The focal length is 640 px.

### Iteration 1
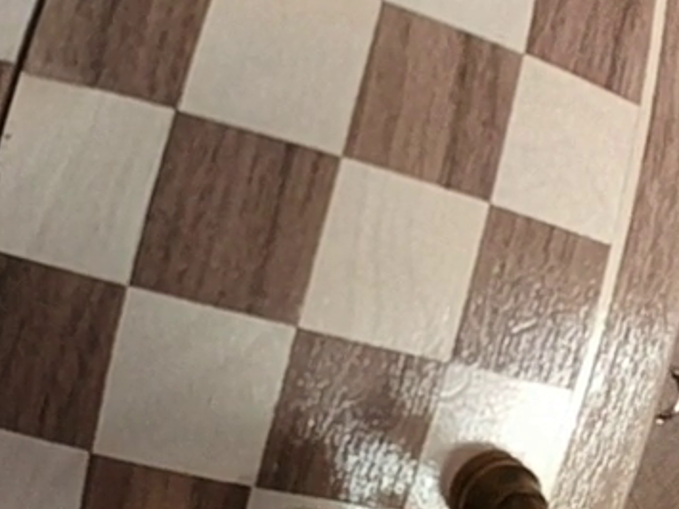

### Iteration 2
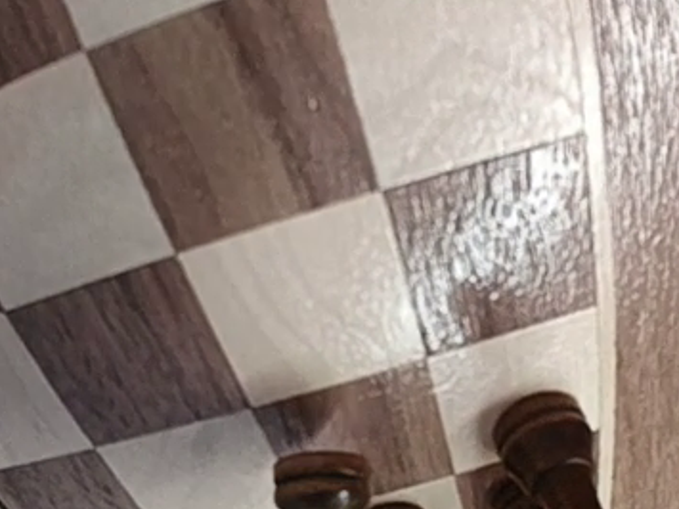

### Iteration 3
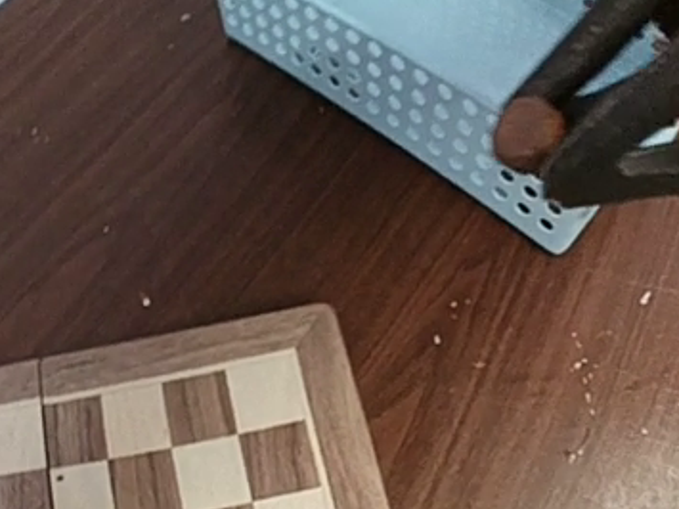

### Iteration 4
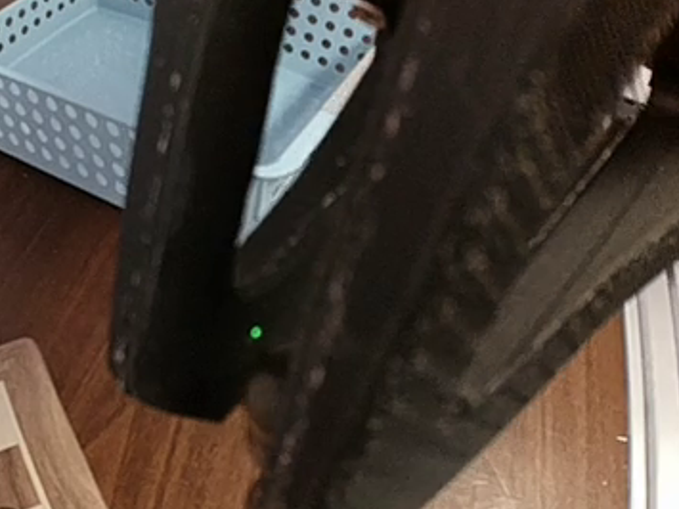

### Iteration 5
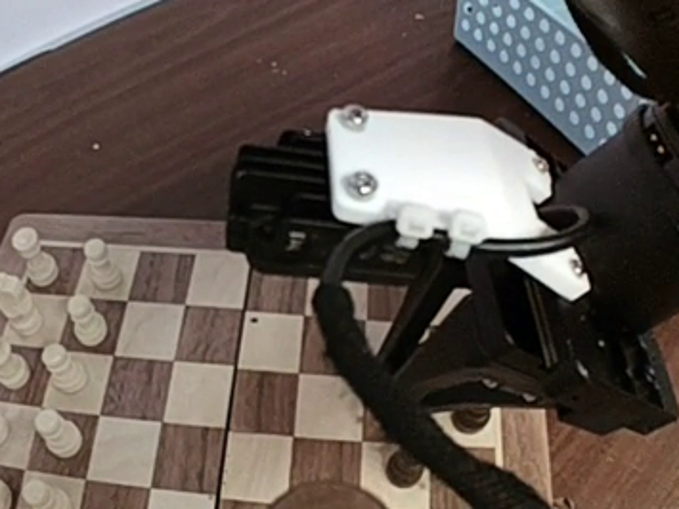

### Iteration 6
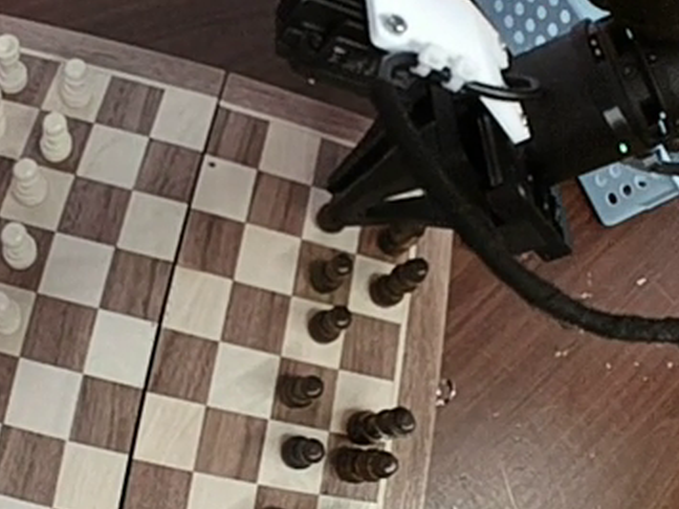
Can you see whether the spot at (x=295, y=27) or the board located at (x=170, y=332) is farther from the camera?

board located at (x=170, y=332)

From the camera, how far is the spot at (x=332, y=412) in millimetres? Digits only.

301

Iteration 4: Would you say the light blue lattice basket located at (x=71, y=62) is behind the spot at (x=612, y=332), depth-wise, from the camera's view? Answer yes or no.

Yes.

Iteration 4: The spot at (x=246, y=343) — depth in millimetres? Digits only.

73

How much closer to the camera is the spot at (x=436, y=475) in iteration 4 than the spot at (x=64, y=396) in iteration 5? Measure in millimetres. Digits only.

223

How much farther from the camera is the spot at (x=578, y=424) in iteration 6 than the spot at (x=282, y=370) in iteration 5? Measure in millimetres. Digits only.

89

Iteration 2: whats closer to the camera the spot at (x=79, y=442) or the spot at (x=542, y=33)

spot at (x=542, y=33)

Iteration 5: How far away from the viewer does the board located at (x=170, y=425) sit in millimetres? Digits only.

269

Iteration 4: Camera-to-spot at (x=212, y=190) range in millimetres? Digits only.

62

